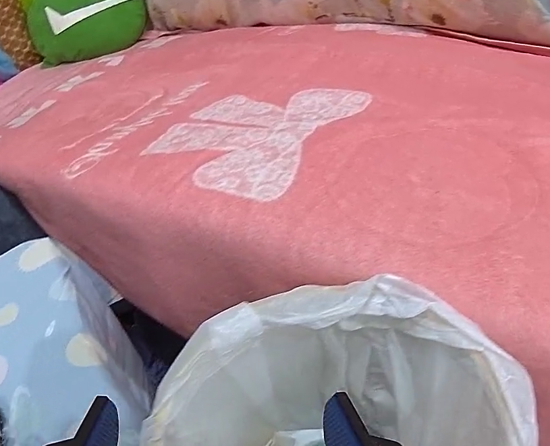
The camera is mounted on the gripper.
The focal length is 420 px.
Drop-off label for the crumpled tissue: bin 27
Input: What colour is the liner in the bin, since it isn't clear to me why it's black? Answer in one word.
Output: White
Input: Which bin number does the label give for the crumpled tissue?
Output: Bin 27
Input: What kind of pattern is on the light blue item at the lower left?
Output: It has pale, whitish polka dots scattered over the light blue.
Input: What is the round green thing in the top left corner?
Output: A cushion with a white tick
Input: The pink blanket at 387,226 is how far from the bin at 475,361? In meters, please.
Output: 0.134
